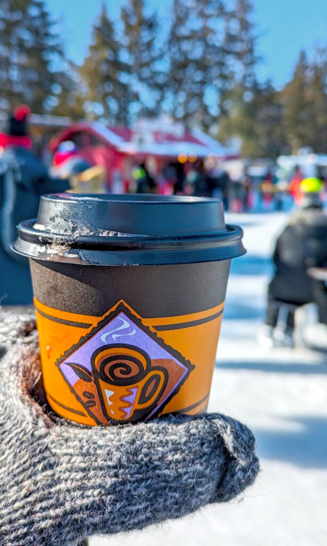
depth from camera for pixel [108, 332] 21.6 cm
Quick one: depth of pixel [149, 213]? 21.2 cm
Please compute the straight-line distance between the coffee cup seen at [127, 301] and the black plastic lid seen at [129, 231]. 2.8 cm
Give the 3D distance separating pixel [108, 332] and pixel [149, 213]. 5.0 cm
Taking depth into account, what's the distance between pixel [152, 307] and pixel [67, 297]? 3.5 cm
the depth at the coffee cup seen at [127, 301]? 21.3 cm
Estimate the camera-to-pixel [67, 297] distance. 21.8 cm
